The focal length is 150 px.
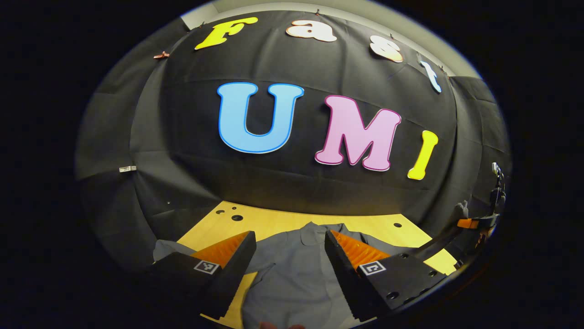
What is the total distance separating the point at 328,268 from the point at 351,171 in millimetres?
433

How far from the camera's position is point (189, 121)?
50.0 centimetres

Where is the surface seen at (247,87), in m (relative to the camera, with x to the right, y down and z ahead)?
(-0.164, -0.347, 0.459)

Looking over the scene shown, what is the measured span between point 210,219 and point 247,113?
535 millimetres

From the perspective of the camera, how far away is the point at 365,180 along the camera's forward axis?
0.588m

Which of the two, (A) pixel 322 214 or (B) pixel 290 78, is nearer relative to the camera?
(B) pixel 290 78

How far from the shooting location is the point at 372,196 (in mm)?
620

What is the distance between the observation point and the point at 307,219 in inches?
25.98

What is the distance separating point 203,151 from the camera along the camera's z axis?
564mm

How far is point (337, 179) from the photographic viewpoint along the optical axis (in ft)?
1.962

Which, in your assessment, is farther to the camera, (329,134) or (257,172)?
(257,172)

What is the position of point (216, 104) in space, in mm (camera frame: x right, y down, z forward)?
(-297, -286, 478)

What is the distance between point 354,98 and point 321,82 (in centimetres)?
14.4

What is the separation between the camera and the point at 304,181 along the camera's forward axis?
2.012 ft

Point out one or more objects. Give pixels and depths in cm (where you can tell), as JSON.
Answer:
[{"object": "grey button-up shirt", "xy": [296, 279]}, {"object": "wooden table", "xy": [273, 221], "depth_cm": 61.7}]

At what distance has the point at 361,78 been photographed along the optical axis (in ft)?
1.457

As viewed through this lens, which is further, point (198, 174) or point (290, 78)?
point (198, 174)

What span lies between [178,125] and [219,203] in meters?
0.514
